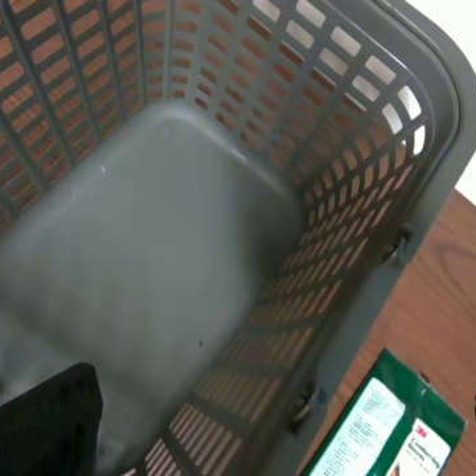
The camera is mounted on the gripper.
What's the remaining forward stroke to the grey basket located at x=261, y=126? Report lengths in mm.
413 millimeters
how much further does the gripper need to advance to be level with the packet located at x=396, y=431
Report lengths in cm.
26.9 centimeters
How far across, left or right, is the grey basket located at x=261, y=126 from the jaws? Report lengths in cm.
left by 3.8 centimeters
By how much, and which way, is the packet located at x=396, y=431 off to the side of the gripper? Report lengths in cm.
right by 11.4 centimeters
